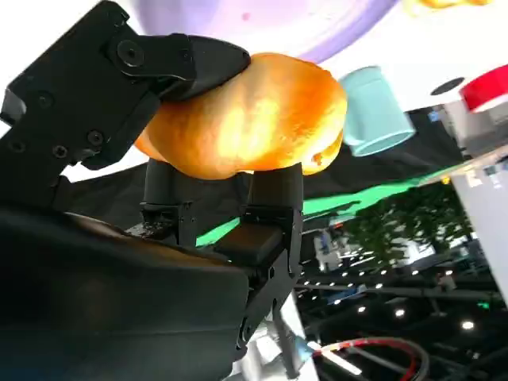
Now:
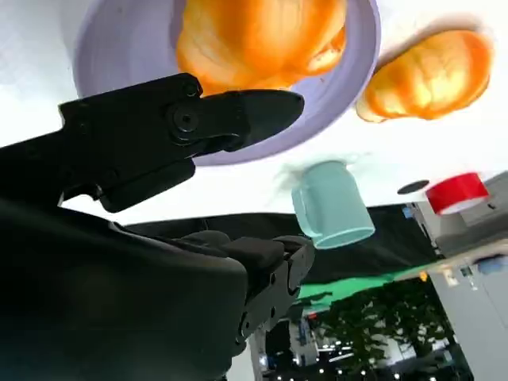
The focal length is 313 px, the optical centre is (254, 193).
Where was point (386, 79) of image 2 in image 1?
out of view
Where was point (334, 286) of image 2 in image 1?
[361, 194]
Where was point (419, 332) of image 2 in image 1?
[438, 232]
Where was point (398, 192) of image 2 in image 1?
[432, 93]
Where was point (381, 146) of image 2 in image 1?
[420, 44]
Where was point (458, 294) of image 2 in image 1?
[480, 194]
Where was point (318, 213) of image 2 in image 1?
[358, 121]
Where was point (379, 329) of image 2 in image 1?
[399, 233]
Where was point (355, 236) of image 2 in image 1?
[394, 141]
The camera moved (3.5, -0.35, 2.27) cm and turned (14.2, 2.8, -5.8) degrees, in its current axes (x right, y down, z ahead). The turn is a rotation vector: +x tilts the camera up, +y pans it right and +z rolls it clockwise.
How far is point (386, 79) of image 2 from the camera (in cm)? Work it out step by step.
Same point in image 1: out of view, so can't triangulate
Estimated depth ~ 24.8 cm
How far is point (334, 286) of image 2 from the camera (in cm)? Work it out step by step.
Same point in image 1: (361, 194)
Lens distortion: small
Without the rotation = (361, 194) rotated by (-14.2, -2.8, 5.8) degrees = (343, 283)
Disparity in x = 343 - 334 = 9 px, too small to triangulate
Estimated depth ~ 90.6 cm
